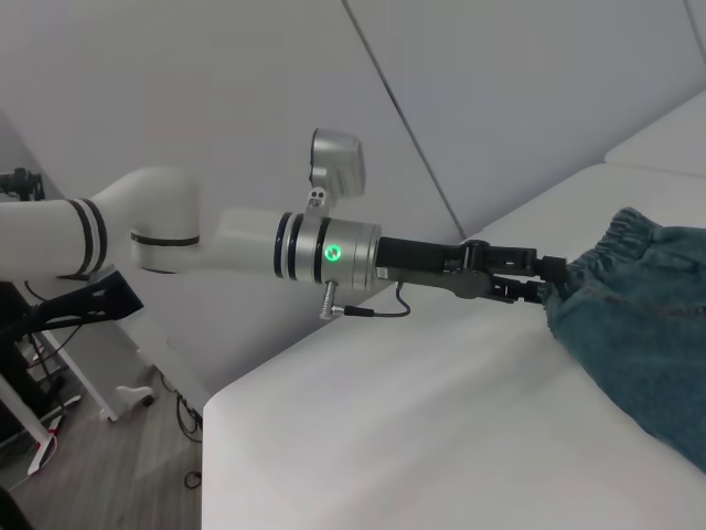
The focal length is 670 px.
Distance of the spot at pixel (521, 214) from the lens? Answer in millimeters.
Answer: 849
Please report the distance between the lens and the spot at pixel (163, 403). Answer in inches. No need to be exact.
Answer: 113
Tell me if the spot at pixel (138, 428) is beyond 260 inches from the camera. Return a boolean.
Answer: false
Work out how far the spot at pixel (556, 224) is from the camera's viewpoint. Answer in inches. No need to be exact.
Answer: 30
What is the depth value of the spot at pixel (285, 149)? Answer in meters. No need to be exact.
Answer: 0.77
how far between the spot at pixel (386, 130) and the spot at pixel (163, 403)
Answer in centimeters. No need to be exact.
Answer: 237
